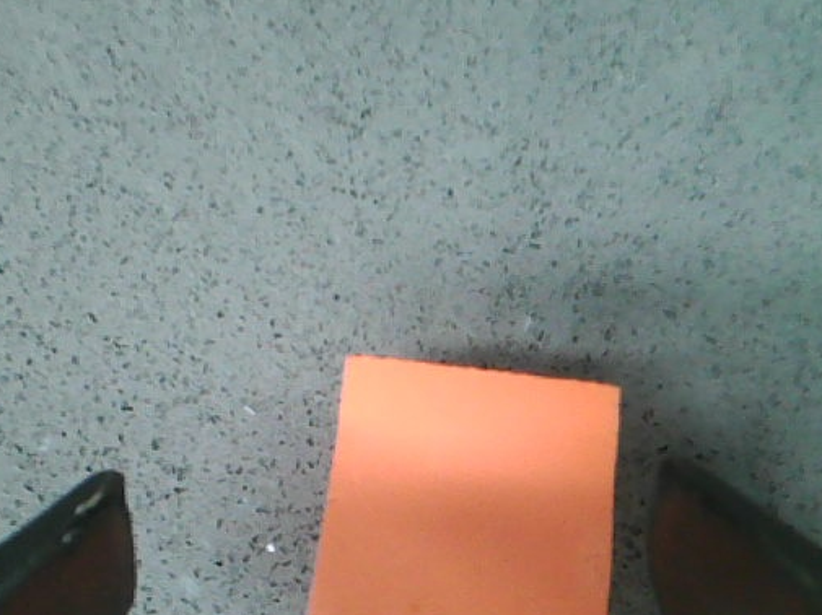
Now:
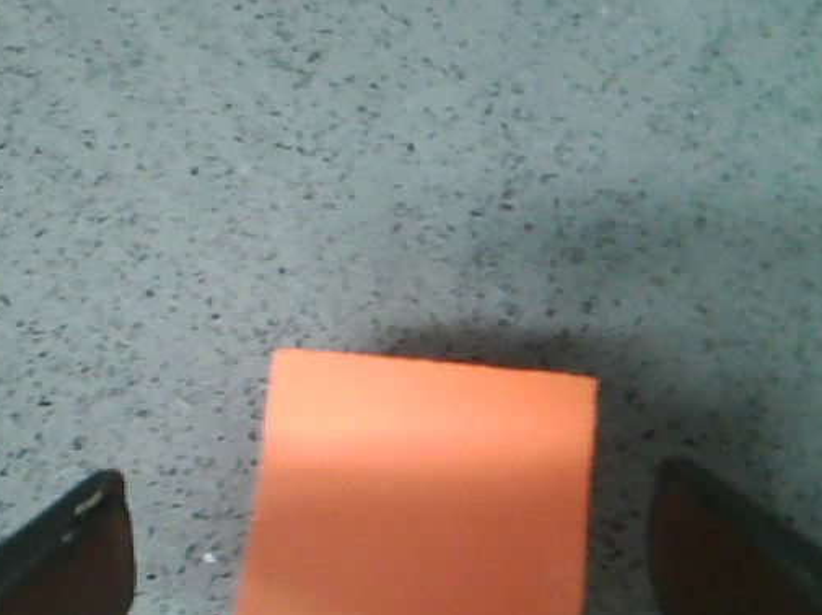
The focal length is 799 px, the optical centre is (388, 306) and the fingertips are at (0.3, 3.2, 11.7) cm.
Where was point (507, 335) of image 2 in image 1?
[536, 358]
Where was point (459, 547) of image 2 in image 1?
[504, 531]
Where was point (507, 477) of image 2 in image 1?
[544, 471]
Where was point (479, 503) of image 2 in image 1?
[520, 493]
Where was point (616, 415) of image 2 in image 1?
[634, 431]
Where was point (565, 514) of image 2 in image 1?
[594, 507]
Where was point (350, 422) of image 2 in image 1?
[410, 419]
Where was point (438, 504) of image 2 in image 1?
[485, 493]
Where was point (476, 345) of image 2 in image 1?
[508, 366]
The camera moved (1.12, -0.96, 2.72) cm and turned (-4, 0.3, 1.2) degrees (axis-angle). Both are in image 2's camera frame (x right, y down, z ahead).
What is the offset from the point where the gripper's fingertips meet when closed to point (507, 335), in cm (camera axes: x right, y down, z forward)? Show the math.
Same point in image 1: (536, 358)
Lens distortion: small
Without the rotation = (536, 358) rotated by (4, -0.3, -1.2) degrees = (532, 299)
Shift in y = 299 - 335 = -36 px
Pixels from centre = 299 - 306 = -7 px
Depth = (focal length * move down - pixels from centre * move ahead) / shift = (799 * (-0.96) - (-7) * 2.72) / (-36) = (-767.04 - (-19.04)) / (-36) = -748 / (-36) = 20.8 cm
Right of the camera = (x - centre x) * depth / focal length = (507 - 388) * 20.8 / 799 = 3.1 cm
Down from the camera = (y - centre y) * depth / focal length = (335 - 306) * 20.8 / 799 = 0.8 cm
From the fingertips = (right, down, depth) - fingertips = (3.1, 0.8, 20.8) - (0.3, 3.2, 11.7) = (2.8, -2.4, 9.1) cm
Between the fingers? no
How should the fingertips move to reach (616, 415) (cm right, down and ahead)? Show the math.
Same point in image 1: (634, 431)
Lens distortion: small
Without the rotation = (634, 431) rotated by (4, -0.3, -1.2) degrees = (629, 369)
Shift in y = 369 - 415 = -46 px
Pixels from centre = 369 - 306 = 63 px
Depth = (focal length * move down - pixels from centre * move ahead) / shift = (799 * (-0.96) - 63 * 2.72) / (-46) = (-767.04 - 171.36) / (-46) = -938.4 / (-46) = 20.4 cm
Right of the camera = (x - centre x) * depth / focal length = (616 - 388) * 20.4 / 799 = 5.8 cm
Down from the camera = (y - centre y) * depth / focal length = (415 - 306) * 20.4 / 799 = 2.8 cm
From the fingertips = (right, down, depth) - fingertips = (5.8, 2.8, 20.4) - (0.3, 3.2, 11.7) = (5.5, -0.4, 8.7) cm
Between the fingers? no
